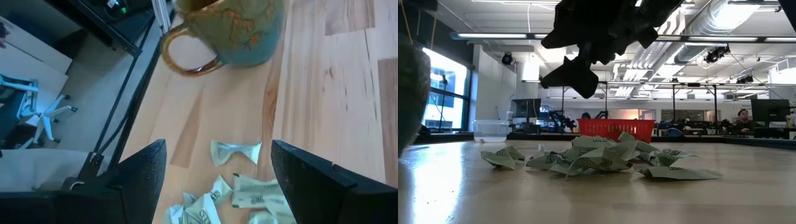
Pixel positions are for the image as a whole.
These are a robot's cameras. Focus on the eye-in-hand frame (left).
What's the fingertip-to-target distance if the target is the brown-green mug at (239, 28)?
13.0 cm
